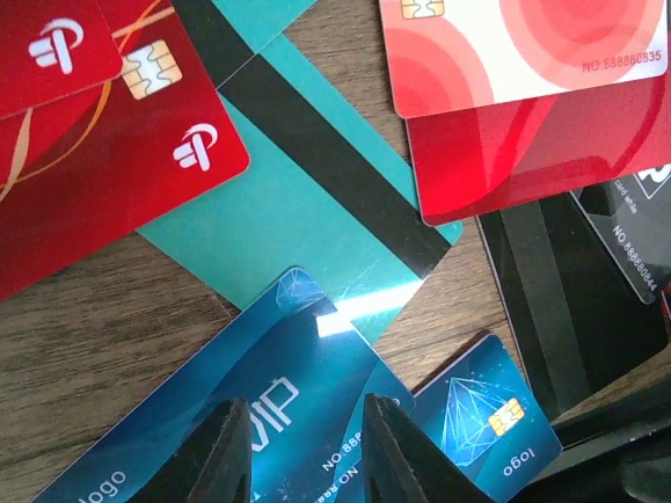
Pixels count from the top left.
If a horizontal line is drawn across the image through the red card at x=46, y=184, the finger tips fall below it.
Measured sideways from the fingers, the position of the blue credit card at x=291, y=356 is 0.4 centimeters to the left.
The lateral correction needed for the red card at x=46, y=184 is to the left.
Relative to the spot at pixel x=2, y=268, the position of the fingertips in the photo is lower.
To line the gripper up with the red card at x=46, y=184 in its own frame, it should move 5.3 centimeters to the left and 4.7 centimeters up.
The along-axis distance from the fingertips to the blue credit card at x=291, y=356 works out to 2.1 centimeters.
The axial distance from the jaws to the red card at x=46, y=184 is 1.7 centimeters.
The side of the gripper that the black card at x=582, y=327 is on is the right.
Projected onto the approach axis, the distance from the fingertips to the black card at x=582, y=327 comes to 4.5 centimeters.
